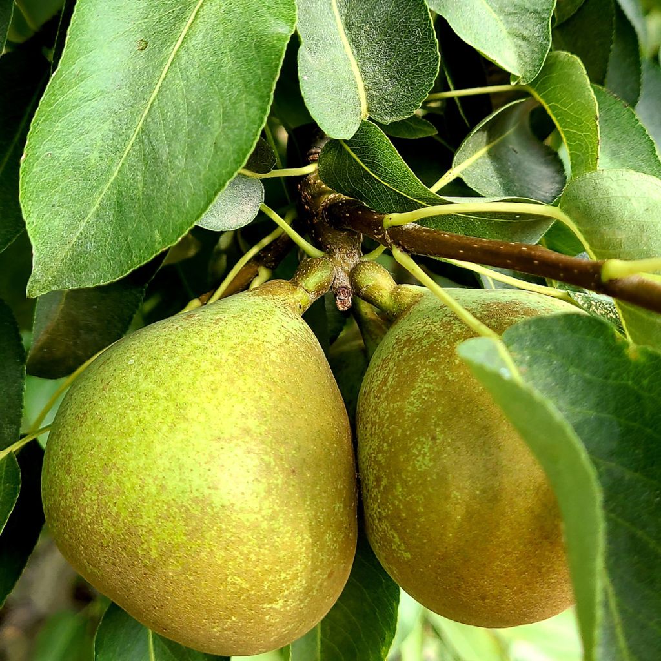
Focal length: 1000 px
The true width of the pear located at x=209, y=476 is 68 mm.
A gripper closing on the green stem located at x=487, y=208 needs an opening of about 2 mm.
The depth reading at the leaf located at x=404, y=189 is 233 mm.
